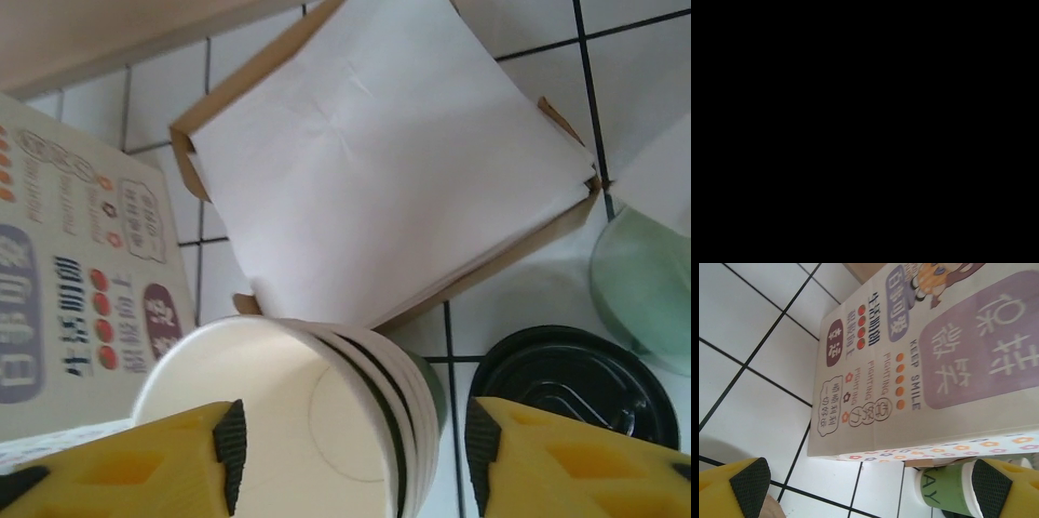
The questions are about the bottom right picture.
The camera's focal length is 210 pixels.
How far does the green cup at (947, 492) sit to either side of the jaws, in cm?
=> right: 12.8 cm
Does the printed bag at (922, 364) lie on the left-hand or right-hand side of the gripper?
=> right
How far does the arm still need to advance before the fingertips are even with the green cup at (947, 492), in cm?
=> around 16.3 cm
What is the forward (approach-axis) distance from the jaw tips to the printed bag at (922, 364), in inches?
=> around 3.6 in
